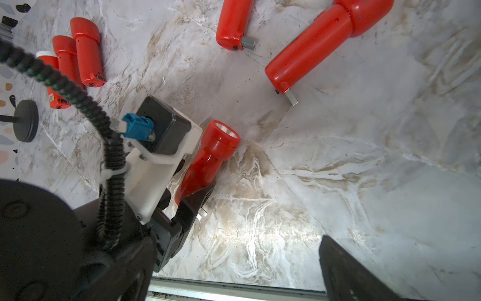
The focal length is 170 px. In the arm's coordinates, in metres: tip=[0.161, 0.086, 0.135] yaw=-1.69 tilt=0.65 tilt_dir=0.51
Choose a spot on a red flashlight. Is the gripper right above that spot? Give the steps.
Red flashlight: pixel (221, 140)
Where the gripper would land: (279, 198)
Gap right in the image ≈ -0.058 m
Gap up in the image ≈ 0.066 m
Image right, in the arm's axes = (cos(yaw), sin(yaw)) = (cos(-1.69), sin(-1.69)) = (-0.119, -0.993)
Image up, in the arm's axes = (-sin(yaw), cos(yaw)) = (0.993, -0.119)
Move = gap right * image right + gap up * image up = -0.058 * (-0.119, -0.993) + 0.066 * (0.993, -0.119) = (0.072, 0.050) m
Target = tip + move = (0.161, 0.086) + (0.072, 0.050) = (0.233, 0.136) m
Length of the move = sqrt(0.072^2 + 0.050^2) = 0.088 m
Lined up (within 0.02 m)? 0.088 >= 0.02, so no
